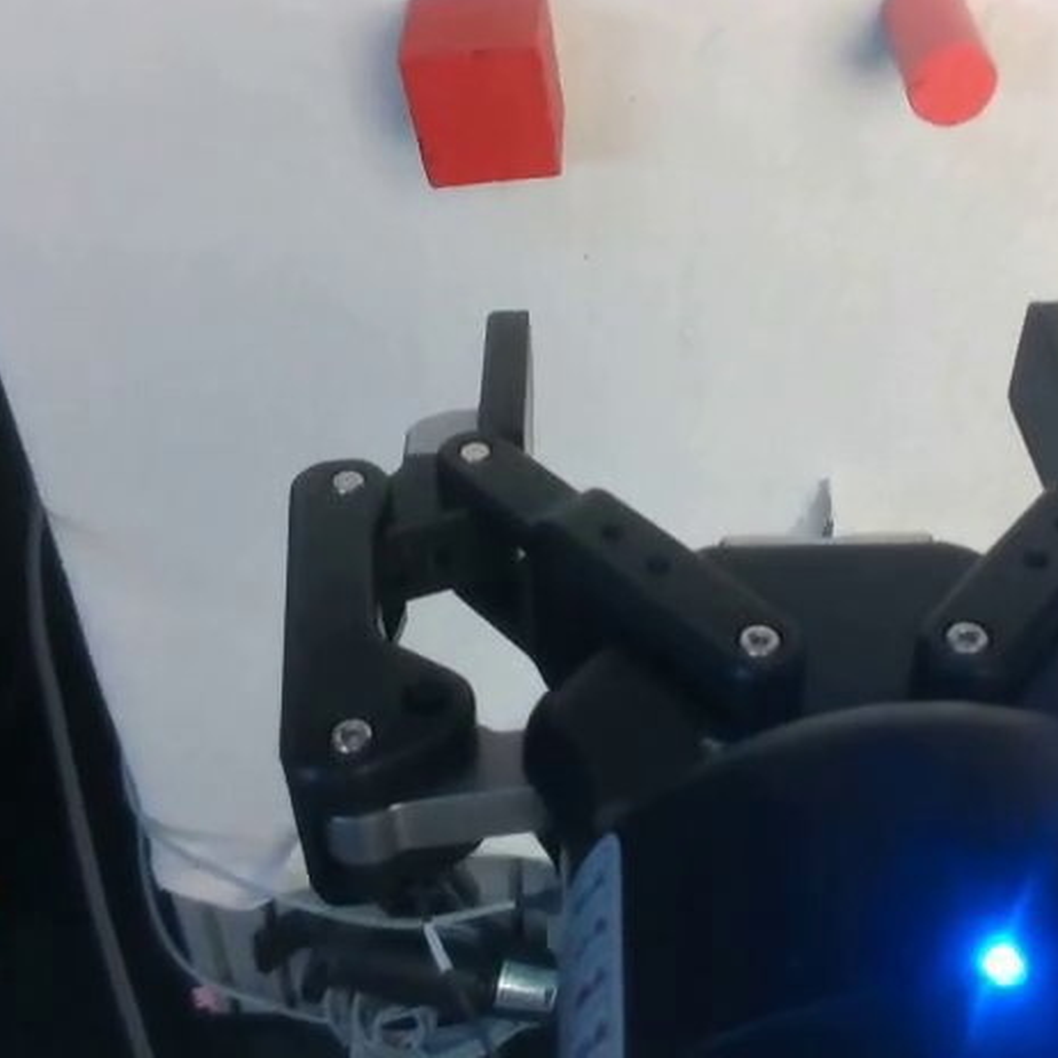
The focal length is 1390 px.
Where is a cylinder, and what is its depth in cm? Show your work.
Location: (935, 40)
Edge pixels: (895, 62), (979, 32)
Size in the image = sqrt((979 - 895)**2 + (62 - 32)**2) = 89 px
True size ~ 2.9 cm
Distance from the camera = focal length * true size / size in the image = 1390 * 2.9 / 89 = 45.3 cm
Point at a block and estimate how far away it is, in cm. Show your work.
Location: (477, 49)
Edge pixels: (406, 93), (557, 77)
Size in the image = sqrt((557 - 406)**2 + (93 - 77)**2) = 152 px
True size ~ 5.1 cm
Distance from the camera = focal length * true size / size in the image = 1390 * 5.1 / 152 = 46.6 cm
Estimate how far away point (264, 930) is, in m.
0.91
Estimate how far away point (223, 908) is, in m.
0.91
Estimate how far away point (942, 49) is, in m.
0.46
